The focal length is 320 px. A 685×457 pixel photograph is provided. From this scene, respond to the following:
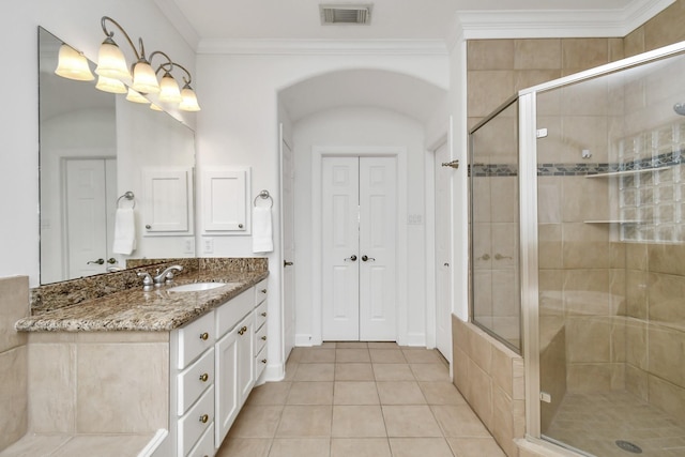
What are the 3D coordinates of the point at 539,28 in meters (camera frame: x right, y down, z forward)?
(1.43, -1.44, 2.31)

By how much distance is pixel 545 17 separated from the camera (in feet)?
7.50

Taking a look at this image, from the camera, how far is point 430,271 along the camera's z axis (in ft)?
10.4

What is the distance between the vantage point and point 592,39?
2.34 m

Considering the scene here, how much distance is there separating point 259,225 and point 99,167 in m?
1.12

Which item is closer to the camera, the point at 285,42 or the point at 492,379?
the point at 492,379

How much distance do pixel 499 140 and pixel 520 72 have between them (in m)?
0.76

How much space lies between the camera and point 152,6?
2035 millimetres

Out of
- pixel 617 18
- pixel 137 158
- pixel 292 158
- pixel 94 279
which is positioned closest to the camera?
pixel 94 279

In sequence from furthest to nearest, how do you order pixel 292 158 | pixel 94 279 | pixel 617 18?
pixel 292 158
pixel 617 18
pixel 94 279

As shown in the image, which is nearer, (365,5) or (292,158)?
(365,5)

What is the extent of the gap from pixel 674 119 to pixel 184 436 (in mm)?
2618

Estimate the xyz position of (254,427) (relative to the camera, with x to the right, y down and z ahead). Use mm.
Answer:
(-534, 1205, 1940)

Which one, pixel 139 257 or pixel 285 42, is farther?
pixel 285 42

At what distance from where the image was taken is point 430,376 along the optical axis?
2.60 m

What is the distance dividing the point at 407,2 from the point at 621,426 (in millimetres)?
2702

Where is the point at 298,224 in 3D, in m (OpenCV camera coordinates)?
(-0.46, -0.04, 3.31)

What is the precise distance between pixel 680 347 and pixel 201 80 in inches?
137

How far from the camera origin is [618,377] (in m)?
1.73

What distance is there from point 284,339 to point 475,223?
1776mm

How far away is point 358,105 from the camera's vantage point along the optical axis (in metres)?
3.28

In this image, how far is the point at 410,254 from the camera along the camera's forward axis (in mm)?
3285

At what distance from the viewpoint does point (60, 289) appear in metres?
1.34
